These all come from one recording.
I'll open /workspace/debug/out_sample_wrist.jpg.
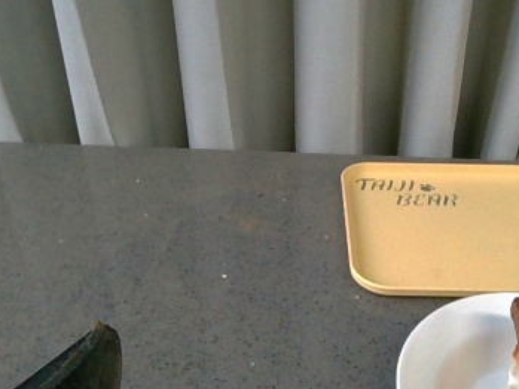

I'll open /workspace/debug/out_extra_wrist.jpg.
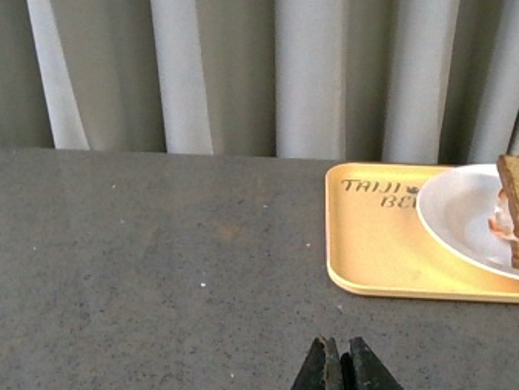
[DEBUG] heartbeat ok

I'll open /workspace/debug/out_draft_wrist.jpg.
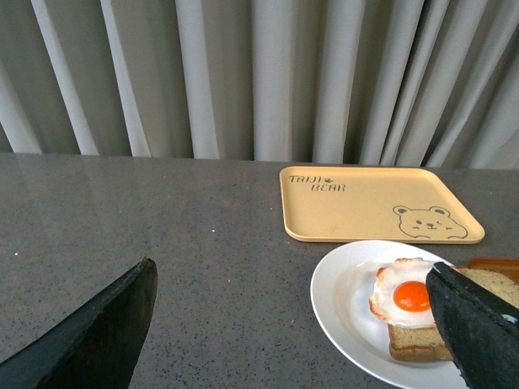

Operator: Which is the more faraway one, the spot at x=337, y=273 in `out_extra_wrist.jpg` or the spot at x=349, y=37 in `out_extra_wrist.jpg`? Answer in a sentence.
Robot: Of the spot at x=337, y=273 in `out_extra_wrist.jpg` and the spot at x=349, y=37 in `out_extra_wrist.jpg`, the one with the larger depth is the spot at x=349, y=37 in `out_extra_wrist.jpg`.
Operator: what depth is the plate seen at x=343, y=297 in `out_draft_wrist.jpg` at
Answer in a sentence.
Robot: The z-distance from the camera to the plate seen at x=343, y=297 in `out_draft_wrist.jpg` is 39.1 centimetres.
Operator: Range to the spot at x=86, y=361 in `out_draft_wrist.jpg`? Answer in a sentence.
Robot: The camera sees the spot at x=86, y=361 in `out_draft_wrist.jpg` at a depth of 6.6 centimetres.
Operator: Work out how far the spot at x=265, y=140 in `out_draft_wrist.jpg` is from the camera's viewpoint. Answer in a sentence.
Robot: The range from the camera to the spot at x=265, y=140 in `out_draft_wrist.jpg` is 69.3 centimetres.
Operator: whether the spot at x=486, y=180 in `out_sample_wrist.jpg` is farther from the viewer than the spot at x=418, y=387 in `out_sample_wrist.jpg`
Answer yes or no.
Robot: Yes
